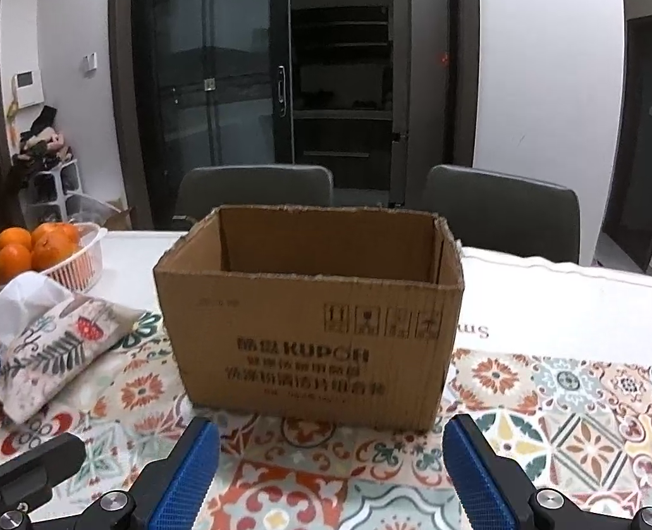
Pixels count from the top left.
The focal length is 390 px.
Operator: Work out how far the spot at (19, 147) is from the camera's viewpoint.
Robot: about 1.49m
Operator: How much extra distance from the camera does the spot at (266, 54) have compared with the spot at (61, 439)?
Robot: about 1.34m
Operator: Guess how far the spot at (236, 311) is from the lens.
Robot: about 0.28m
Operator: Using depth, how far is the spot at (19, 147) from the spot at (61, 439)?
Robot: about 2.16m
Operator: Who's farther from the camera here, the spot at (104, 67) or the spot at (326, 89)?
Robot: the spot at (326, 89)
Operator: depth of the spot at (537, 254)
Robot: about 0.77m
